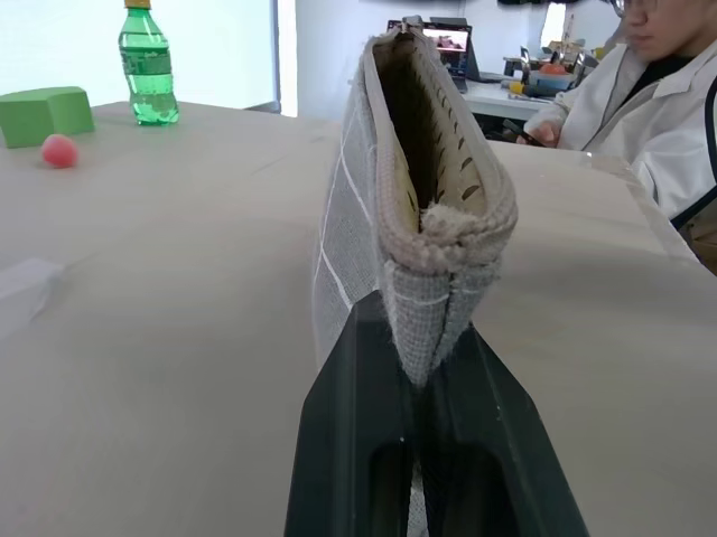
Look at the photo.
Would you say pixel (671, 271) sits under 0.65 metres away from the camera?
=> yes
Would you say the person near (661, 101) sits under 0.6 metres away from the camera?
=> no
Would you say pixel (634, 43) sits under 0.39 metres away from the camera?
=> no
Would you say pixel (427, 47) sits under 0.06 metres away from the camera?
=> no
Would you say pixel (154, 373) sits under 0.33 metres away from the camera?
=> yes
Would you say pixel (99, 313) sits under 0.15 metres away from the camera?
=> no
